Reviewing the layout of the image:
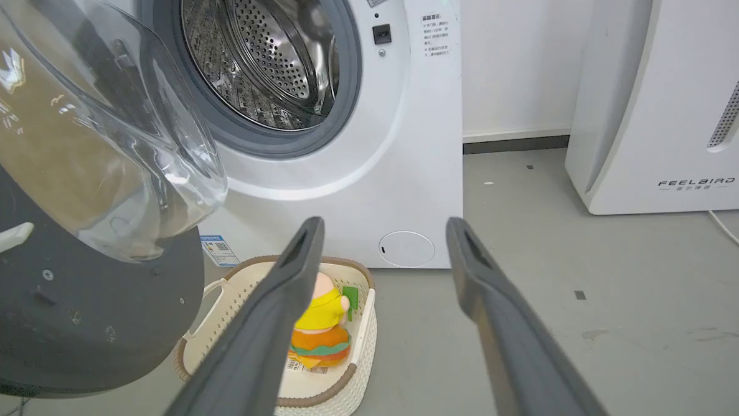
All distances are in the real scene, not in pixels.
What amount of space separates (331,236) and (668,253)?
27.43 inches

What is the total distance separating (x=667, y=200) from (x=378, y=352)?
699 millimetres

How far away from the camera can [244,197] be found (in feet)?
1.983

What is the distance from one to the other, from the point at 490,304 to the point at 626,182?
0.751 m

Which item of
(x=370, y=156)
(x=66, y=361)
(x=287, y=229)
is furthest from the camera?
(x=287, y=229)

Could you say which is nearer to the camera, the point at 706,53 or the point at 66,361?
the point at 66,361

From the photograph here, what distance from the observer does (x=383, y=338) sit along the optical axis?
0.580m

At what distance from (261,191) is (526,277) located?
1.856 feet

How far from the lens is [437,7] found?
1.140ft

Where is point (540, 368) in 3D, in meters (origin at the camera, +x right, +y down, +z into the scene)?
(0.034, 0.032, 0.060)

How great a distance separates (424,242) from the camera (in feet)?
1.962

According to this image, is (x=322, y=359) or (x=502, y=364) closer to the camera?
(x=502, y=364)

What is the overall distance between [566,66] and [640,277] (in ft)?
1.848

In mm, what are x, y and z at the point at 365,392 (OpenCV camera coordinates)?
(-7, 295, 486)

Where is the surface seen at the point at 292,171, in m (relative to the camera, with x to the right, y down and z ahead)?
(-0.141, -0.067, 0.564)

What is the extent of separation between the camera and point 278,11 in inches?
28.95

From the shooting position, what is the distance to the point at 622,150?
572mm

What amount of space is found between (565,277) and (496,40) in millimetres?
616

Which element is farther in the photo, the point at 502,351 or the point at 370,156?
the point at 370,156

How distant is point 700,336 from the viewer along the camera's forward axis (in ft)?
1.514

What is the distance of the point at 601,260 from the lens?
0.617 metres

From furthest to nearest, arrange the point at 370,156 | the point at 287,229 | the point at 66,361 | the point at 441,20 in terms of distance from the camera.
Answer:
the point at 287,229
the point at 370,156
the point at 441,20
the point at 66,361

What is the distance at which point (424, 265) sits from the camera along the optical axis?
2.111ft
